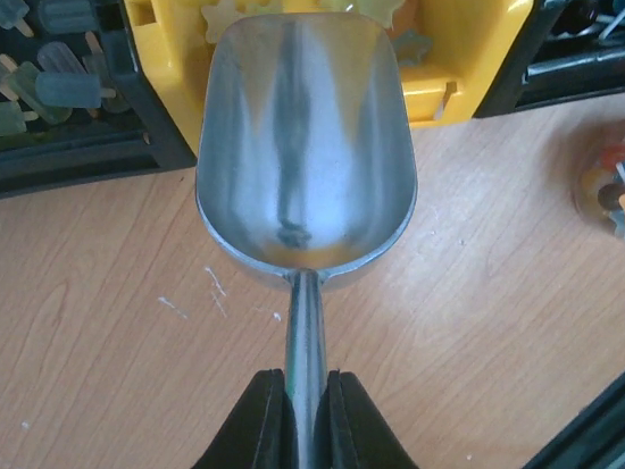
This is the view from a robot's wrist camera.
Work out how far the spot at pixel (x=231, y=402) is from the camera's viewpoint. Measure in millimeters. 277 mm
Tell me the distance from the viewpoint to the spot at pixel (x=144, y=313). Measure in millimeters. 251 mm
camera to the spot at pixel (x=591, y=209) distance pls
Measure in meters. 0.234 m
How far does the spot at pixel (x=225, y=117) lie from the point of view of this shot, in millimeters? 124 mm
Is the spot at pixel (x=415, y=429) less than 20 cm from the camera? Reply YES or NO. NO
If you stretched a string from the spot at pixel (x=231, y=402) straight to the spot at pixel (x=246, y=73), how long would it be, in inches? 8.5 in
